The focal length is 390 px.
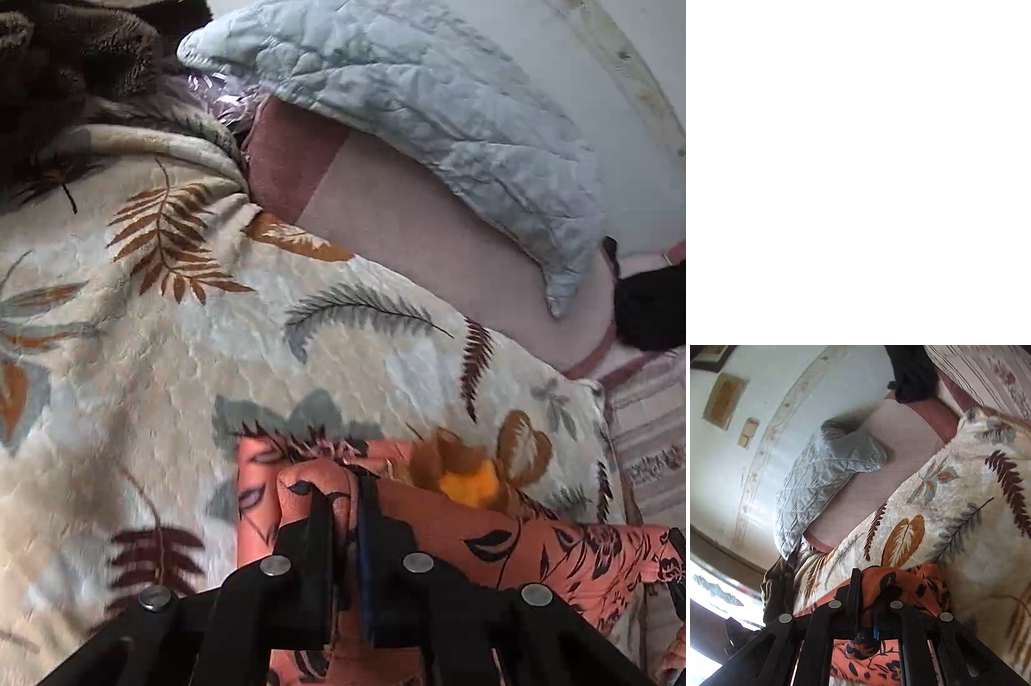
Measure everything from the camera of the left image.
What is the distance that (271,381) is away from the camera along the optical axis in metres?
0.305

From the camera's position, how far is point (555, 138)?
0.440 m

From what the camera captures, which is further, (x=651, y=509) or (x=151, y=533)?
(x=651, y=509)

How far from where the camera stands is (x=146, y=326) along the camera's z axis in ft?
0.857

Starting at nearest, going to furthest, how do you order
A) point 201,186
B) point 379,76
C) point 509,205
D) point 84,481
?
point 84,481, point 379,76, point 201,186, point 509,205

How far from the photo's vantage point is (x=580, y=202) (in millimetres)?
428

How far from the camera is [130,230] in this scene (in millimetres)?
281

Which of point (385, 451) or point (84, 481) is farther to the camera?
point (385, 451)

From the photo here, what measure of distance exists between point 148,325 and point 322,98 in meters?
0.264

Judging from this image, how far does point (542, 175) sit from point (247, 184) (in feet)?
1.165

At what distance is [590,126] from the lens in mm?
583

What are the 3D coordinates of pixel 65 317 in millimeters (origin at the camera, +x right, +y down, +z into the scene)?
(-192, -24, 218)

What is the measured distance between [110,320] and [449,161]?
14.03 inches

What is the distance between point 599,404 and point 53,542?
0.968 metres

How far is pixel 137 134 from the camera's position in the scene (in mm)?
309

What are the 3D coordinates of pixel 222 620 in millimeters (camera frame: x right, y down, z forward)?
(-23, 51, 55)

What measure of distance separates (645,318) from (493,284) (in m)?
0.447

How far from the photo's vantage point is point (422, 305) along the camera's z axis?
501 mm

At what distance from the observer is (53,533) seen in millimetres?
141

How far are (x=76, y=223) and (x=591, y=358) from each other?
892 millimetres

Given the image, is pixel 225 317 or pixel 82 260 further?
pixel 225 317

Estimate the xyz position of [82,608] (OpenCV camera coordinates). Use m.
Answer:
(-0.142, 0.138, 0.135)

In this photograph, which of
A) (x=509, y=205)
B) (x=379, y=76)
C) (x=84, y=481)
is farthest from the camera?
(x=509, y=205)
